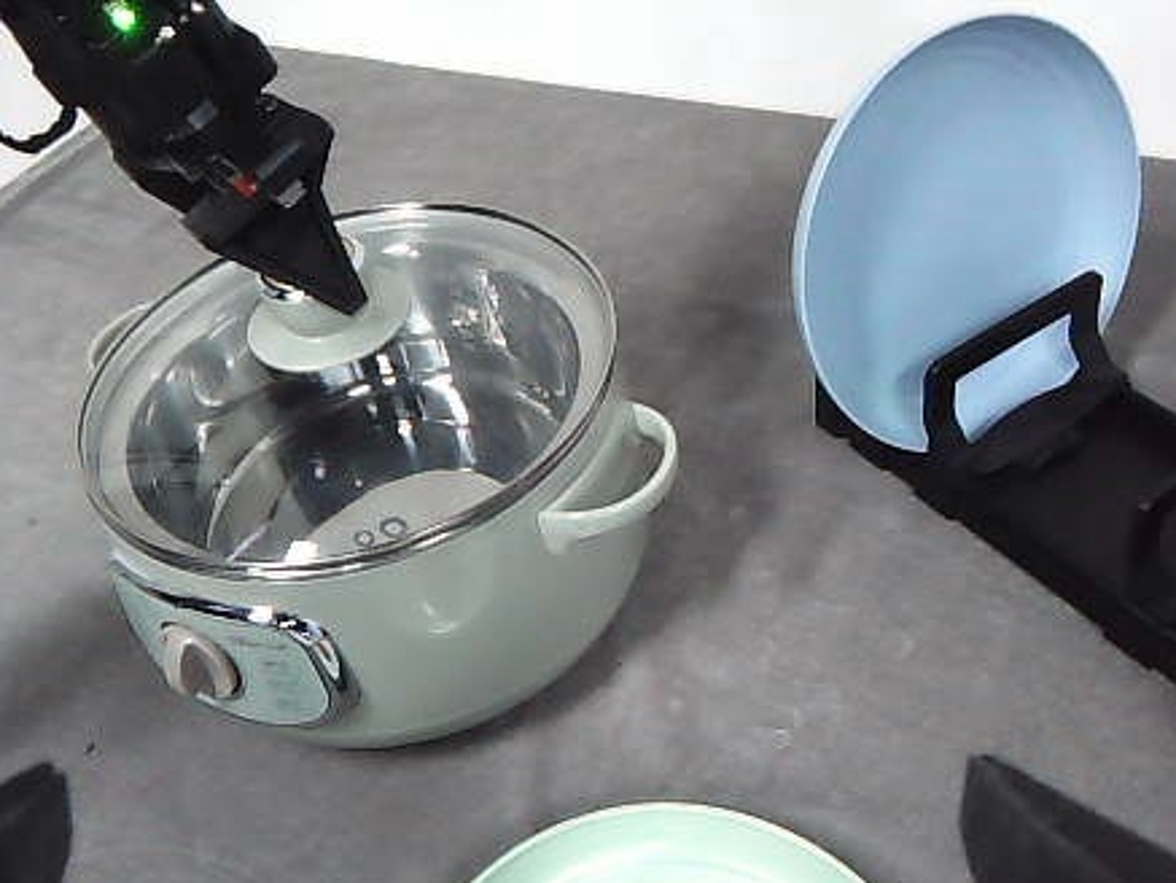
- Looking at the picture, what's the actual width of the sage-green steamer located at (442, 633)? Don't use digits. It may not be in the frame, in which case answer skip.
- twenty-two centimetres
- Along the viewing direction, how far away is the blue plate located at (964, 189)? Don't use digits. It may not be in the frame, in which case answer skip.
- fifty-eight centimetres
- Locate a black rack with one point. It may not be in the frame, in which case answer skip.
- (1166, 542)
